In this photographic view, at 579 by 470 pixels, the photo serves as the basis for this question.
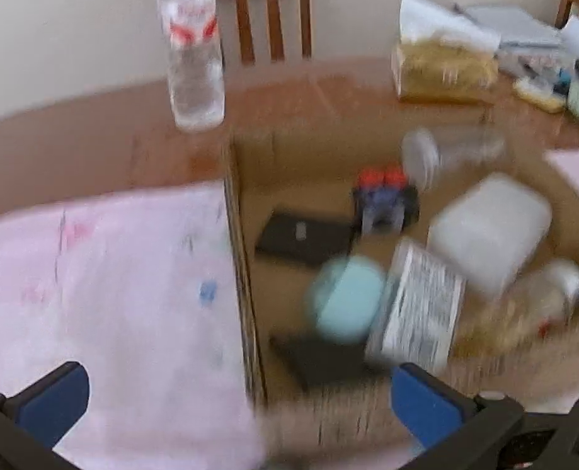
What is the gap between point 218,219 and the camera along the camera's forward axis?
396mm

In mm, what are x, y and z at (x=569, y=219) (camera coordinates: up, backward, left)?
(14, -307, -211)

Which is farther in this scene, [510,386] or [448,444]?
[510,386]

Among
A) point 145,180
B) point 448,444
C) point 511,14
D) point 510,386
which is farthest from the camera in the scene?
point 511,14

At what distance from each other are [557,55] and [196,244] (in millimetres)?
1181

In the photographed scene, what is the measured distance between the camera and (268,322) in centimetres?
29.7

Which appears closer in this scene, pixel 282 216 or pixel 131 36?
pixel 282 216

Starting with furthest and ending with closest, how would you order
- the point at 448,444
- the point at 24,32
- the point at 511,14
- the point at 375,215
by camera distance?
the point at 511,14 → the point at 24,32 → the point at 375,215 → the point at 448,444

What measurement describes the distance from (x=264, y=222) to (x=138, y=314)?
0.123m

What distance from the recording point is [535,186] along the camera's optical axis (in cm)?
34.9

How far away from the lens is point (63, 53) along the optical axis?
1141 mm

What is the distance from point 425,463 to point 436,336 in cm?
20.9

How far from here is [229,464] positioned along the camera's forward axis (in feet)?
0.788

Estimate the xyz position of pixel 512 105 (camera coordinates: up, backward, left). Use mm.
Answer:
(172, -558, -299)

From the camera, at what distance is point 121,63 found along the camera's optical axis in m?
1.205

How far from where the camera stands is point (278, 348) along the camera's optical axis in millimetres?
273

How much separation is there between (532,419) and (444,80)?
529 millimetres

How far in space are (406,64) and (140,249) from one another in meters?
0.384

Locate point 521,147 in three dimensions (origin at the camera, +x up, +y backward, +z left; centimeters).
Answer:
(7.5, -36.1, -19.9)

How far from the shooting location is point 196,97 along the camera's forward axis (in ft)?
1.649

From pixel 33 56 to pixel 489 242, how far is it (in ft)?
4.246

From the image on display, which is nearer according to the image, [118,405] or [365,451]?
[365,451]

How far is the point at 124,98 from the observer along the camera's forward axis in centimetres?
60.3
